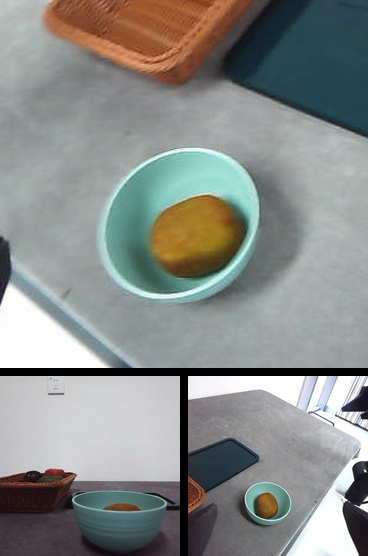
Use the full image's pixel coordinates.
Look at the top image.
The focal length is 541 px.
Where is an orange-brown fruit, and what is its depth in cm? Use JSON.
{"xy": [197, 236], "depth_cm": 39.5}
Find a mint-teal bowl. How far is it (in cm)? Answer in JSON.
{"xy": [123, 233], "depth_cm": 42.0}
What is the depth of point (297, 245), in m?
0.417
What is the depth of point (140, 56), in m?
0.493
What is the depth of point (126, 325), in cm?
41.6
